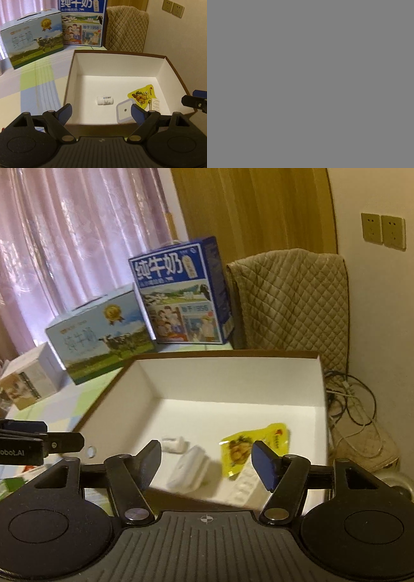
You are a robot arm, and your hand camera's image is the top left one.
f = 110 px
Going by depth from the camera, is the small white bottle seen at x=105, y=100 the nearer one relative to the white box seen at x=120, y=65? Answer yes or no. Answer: Yes.
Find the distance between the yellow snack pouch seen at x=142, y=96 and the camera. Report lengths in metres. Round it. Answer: 0.37 metres.
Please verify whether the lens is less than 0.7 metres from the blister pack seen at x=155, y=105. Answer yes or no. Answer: Yes.
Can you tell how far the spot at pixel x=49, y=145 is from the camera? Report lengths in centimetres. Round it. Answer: 5 centimetres.
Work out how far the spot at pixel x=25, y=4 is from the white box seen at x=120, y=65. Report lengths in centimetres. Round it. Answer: 130 centimetres.
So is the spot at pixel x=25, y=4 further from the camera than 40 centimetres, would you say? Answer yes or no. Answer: Yes.
